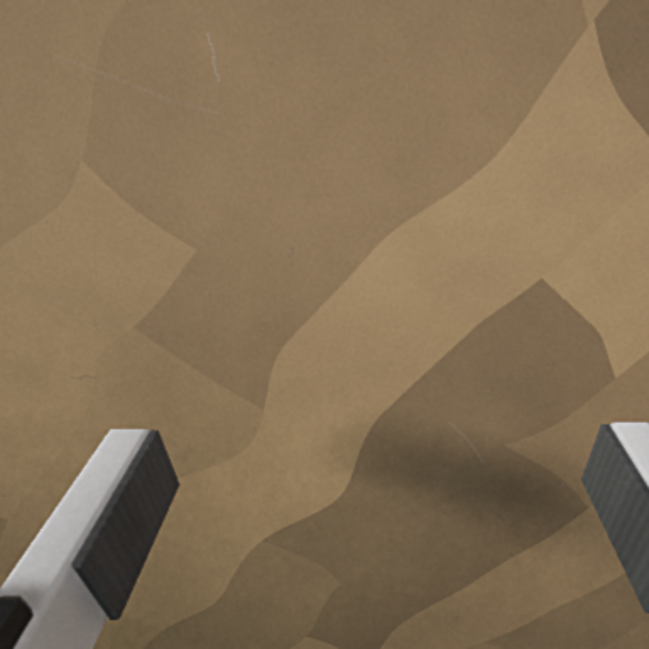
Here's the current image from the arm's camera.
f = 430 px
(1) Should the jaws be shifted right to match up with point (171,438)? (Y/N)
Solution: N
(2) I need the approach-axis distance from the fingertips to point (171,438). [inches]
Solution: Roughly 0.8in ahead of the tips.
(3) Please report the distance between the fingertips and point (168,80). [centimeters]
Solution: Close to 9.8cm.
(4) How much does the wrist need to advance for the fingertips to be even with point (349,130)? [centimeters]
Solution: Approximately 3.3cm.
